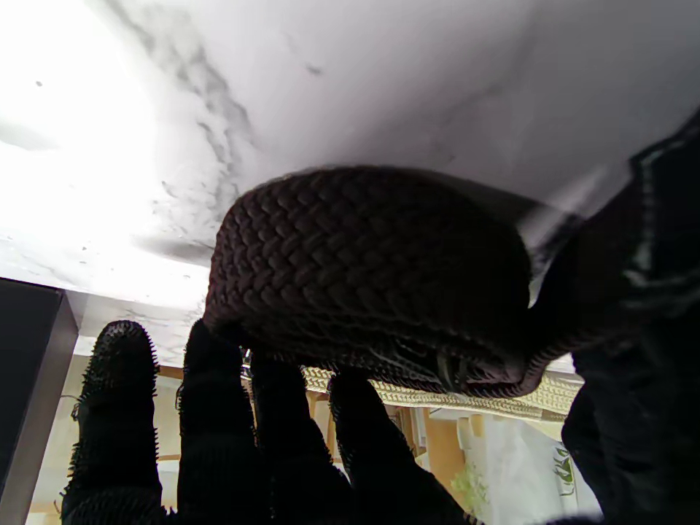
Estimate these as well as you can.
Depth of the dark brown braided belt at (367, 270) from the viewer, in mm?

69

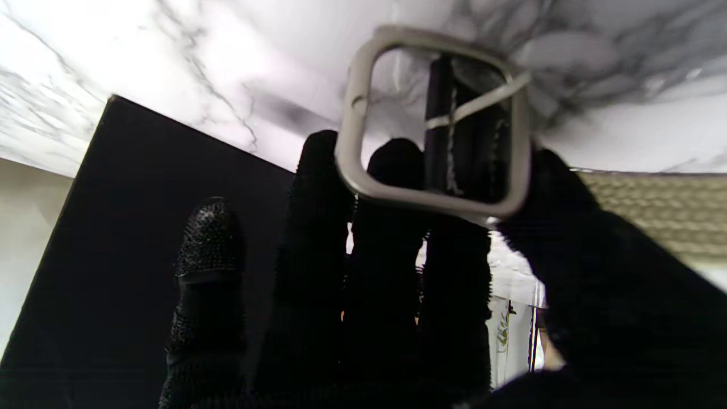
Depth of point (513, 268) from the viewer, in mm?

370

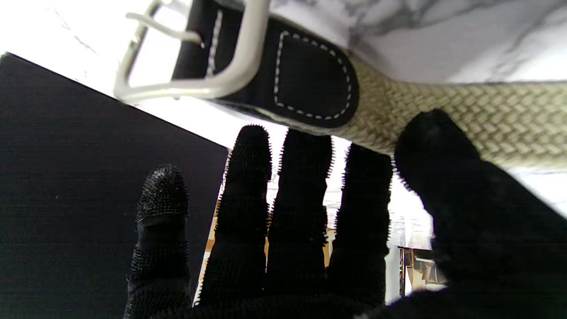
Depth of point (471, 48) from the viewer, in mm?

80

